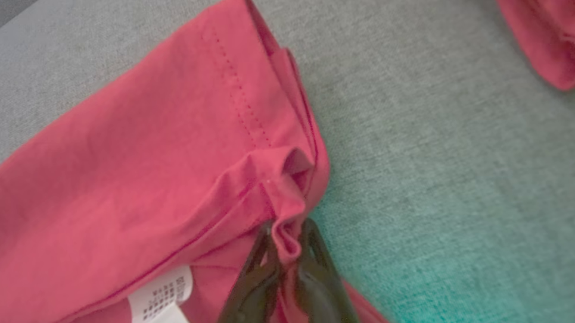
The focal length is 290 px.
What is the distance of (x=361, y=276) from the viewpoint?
0.292 ft

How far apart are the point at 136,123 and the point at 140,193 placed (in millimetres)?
25

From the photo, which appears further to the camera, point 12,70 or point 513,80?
point 12,70

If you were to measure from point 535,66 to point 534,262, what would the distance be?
0.209 ft

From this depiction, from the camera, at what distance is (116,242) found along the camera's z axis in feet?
0.317

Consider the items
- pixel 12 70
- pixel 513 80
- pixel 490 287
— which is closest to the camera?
pixel 490 287

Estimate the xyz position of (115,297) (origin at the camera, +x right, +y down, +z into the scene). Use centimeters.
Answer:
(-5.9, 4.6, 9.3)

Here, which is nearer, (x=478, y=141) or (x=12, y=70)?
(x=478, y=141)

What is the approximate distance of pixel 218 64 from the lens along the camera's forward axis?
0.335 ft

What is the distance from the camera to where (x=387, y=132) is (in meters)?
0.105

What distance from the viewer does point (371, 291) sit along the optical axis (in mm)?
87

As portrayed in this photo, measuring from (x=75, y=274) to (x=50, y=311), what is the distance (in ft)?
0.057

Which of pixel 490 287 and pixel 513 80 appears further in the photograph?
pixel 513 80

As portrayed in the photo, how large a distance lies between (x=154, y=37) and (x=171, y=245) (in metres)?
0.113

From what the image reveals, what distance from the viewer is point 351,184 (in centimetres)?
10.1

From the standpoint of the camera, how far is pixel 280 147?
0.318ft

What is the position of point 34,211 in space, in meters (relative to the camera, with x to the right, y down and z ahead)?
(-0.097, 0.019, 0.107)

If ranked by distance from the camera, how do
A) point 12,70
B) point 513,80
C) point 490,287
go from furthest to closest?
point 12,70 > point 513,80 > point 490,287

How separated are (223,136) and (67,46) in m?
0.143

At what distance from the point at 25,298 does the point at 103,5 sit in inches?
6.57

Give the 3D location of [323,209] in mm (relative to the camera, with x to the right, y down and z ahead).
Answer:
(12, 16, 100)

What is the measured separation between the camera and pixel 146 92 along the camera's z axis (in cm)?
10.3

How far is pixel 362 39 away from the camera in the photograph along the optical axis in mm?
122
